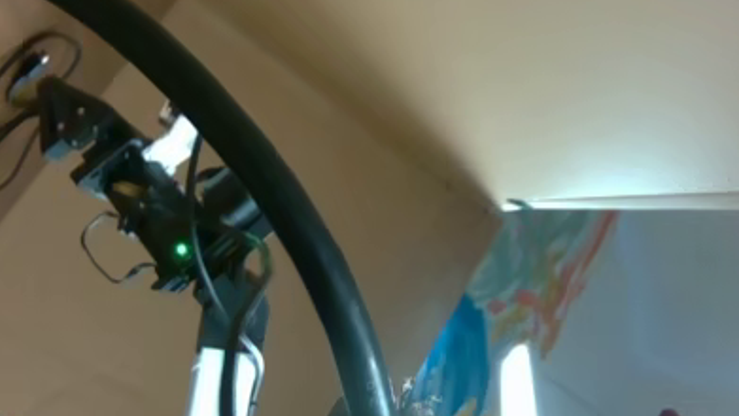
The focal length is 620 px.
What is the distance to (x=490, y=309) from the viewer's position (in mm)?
2854

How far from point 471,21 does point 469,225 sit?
633 millimetres

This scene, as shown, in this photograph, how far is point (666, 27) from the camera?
51.6cm

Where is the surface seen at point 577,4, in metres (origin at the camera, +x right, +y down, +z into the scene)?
(0.192, -0.187, 0.558)

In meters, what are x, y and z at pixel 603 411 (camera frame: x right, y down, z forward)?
(1.046, 0.906, 2.691)

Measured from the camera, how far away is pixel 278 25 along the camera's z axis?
1.025m

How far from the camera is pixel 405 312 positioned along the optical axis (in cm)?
121.5

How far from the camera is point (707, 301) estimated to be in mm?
2594

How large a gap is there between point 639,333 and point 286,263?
7.085 ft

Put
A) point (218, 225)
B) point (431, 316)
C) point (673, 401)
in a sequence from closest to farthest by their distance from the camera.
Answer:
point (218, 225) < point (431, 316) < point (673, 401)

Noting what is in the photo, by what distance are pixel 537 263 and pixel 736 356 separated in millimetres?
903

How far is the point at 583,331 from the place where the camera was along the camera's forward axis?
2925mm

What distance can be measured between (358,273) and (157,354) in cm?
39.0

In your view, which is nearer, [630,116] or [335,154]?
[630,116]

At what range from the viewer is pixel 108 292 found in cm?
107.1

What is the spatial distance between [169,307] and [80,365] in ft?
0.563

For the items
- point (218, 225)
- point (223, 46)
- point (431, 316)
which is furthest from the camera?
point (431, 316)

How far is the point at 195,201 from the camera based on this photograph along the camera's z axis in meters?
0.543

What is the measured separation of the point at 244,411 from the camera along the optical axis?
55.1cm

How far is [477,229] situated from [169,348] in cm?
63.6

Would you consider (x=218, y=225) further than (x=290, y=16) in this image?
No

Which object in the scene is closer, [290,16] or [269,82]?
[290,16]

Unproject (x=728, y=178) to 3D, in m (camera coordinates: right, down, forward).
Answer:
(0.392, -0.032, 0.653)
